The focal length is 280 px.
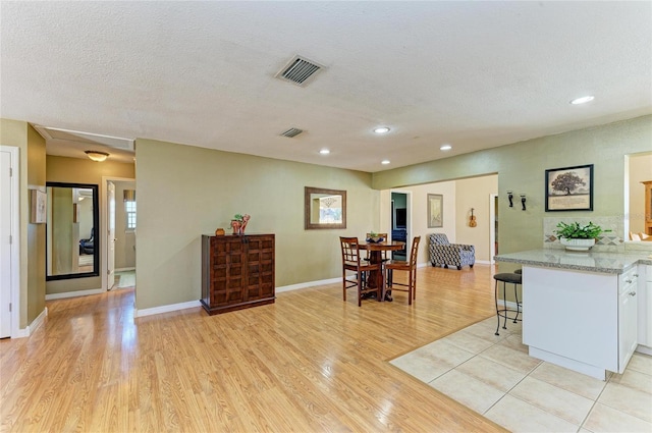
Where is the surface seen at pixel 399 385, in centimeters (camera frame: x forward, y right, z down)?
(219, 57, 131)

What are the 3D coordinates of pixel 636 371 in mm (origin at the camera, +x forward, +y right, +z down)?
(2361, 2600, 1298)

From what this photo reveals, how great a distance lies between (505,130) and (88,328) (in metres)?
5.66

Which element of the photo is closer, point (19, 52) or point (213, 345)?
point (19, 52)

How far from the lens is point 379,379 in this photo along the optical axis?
7.46ft

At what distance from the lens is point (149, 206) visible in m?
3.94

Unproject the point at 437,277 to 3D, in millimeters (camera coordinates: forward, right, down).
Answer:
(6277, 2485, 1362)

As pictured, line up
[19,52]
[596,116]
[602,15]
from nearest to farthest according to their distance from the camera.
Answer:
[602,15] → [19,52] → [596,116]

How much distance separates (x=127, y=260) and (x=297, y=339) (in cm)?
620

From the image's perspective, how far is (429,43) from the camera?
1774 millimetres

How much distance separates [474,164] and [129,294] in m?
6.31

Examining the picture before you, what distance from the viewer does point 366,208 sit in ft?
21.1

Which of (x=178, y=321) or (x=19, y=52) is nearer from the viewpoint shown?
(x=19, y=52)

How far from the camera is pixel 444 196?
334 inches

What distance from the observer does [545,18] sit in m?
1.57

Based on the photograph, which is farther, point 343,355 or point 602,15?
point 343,355

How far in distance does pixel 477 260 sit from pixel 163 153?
8.25 meters

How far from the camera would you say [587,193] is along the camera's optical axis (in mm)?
3412

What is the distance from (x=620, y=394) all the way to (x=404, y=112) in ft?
9.37

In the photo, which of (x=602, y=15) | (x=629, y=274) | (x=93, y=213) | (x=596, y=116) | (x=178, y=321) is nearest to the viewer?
(x=602, y=15)

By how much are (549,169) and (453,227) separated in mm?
5234

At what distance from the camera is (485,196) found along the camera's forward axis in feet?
26.8

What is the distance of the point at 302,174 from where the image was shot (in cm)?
545
